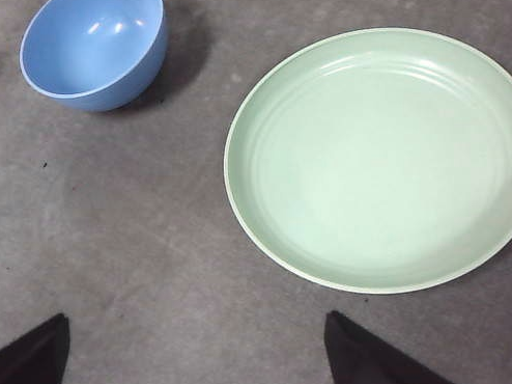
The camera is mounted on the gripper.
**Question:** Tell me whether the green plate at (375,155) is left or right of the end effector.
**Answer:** Right, no doubt.

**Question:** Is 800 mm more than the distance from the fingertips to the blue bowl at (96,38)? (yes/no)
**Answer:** yes

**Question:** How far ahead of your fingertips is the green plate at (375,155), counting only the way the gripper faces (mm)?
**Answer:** Around 223 mm to go.

